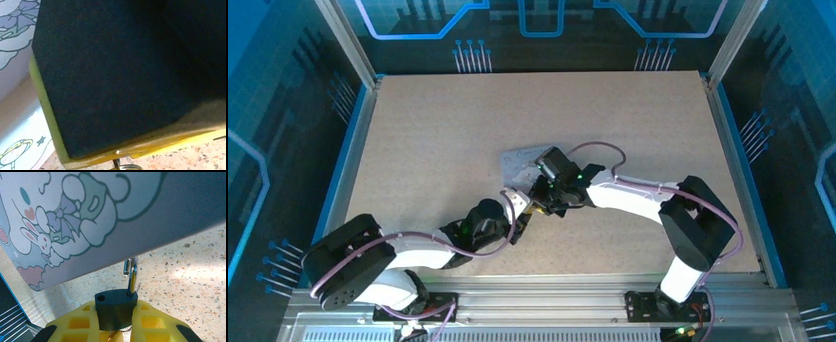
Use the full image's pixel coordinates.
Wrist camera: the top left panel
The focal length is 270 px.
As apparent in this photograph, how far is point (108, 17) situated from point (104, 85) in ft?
0.045

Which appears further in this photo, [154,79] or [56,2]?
[56,2]

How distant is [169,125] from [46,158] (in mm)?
120

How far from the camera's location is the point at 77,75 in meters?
0.062

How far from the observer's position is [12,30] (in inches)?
4.58

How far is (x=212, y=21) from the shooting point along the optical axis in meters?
0.042

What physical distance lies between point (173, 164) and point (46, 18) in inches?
4.63

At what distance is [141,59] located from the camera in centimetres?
4.8

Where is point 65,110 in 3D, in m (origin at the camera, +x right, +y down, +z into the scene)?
(-0.012, 0.006, 0.067)

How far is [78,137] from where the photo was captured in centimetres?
6.4

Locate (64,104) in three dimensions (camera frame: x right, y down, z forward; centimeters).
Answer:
(-1.2, 0.5, 6.8)

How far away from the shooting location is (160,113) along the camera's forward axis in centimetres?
4.5

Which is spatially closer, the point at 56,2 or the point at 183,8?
the point at 183,8

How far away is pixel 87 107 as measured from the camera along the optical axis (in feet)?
0.200

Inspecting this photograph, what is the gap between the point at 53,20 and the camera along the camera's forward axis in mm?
69
